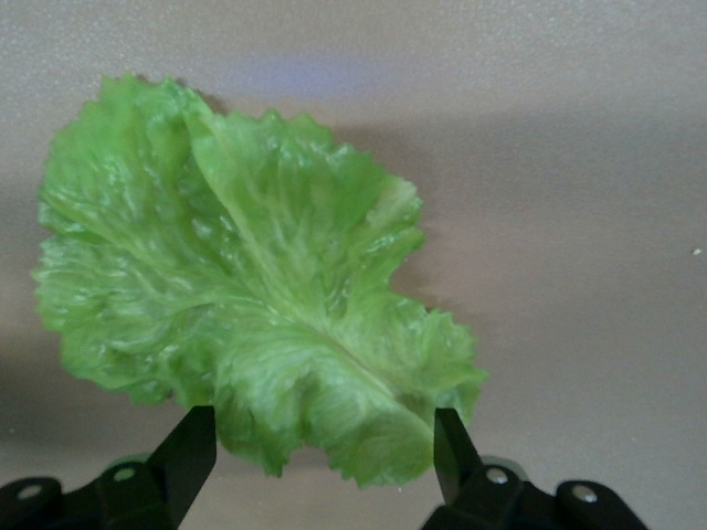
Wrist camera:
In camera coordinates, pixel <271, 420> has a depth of 12.9 cm.
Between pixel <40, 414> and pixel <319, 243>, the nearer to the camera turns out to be pixel <319, 243>.
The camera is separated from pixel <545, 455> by 16.9 cm.
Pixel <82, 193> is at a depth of 11.8 cm.
